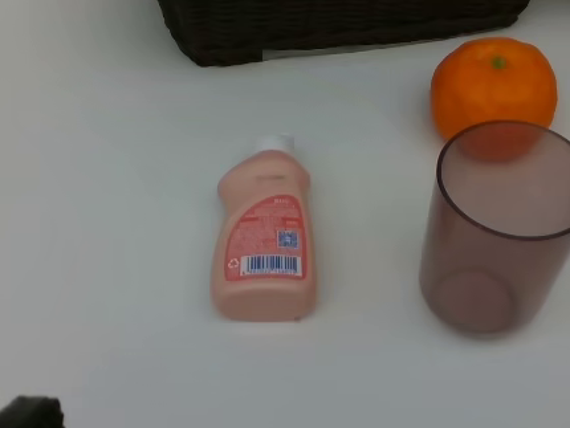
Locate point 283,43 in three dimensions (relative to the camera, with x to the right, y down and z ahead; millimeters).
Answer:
(-1, -111, 526)

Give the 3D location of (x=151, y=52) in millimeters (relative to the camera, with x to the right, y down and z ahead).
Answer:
(-89, -108, 543)

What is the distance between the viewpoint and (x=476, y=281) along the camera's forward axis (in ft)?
1.204

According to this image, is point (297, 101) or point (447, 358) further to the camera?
point (297, 101)

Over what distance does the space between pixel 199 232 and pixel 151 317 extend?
5.9cm

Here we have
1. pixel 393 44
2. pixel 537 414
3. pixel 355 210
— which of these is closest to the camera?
pixel 537 414

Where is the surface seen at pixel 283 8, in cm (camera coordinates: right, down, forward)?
(-0.1, -12.7, 49.8)

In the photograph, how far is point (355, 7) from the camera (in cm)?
51.1

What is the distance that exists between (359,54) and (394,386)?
0.795ft

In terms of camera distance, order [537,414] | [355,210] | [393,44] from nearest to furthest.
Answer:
[537,414]
[355,210]
[393,44]

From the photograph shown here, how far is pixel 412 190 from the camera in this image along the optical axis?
18.62 inches

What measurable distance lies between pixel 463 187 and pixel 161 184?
181 millimetres

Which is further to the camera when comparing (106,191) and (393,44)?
(393,44)

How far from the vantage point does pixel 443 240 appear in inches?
14.43

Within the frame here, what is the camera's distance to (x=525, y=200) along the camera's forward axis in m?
0.390

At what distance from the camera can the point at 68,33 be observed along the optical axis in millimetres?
553

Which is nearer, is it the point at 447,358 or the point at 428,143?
the point at 447,358

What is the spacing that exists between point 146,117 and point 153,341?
0.522 ft

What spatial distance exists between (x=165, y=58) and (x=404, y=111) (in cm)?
16.3

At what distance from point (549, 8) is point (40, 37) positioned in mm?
355

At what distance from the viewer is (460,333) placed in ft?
1.360

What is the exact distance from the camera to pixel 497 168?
1.265 ft

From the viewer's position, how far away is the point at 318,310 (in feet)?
1.384
